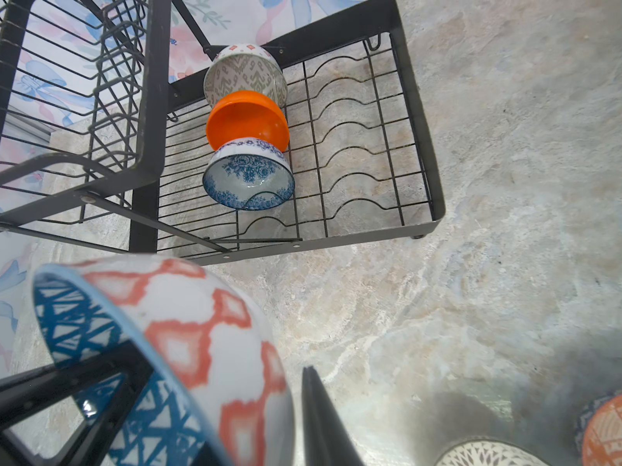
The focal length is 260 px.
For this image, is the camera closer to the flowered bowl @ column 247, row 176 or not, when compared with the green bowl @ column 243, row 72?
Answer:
nope
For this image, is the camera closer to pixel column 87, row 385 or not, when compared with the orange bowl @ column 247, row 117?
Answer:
yep
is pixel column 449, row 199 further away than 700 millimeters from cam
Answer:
nope
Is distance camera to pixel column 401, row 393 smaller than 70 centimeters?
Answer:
yep
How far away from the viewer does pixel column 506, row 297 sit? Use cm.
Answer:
30.9 centimeters
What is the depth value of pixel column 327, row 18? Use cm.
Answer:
35.9 centimeters
